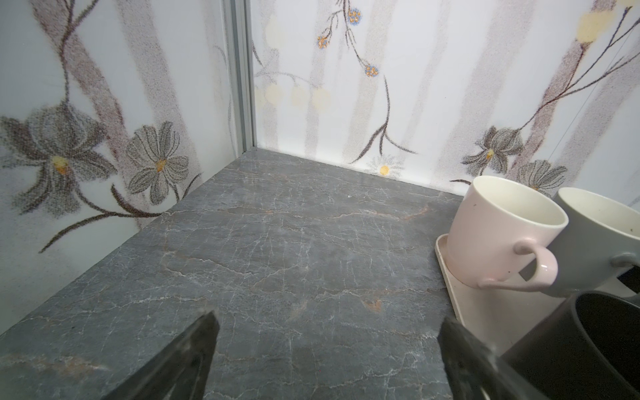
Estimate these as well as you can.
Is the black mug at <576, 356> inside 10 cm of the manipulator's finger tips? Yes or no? no
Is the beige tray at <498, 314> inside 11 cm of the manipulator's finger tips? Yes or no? no
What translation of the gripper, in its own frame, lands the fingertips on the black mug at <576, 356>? right 14.2 cm, then down 4.4 cm, then forward 1.2 cm
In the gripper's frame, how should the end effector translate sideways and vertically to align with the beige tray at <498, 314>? right 17.2 cm, then down 10.9 cm
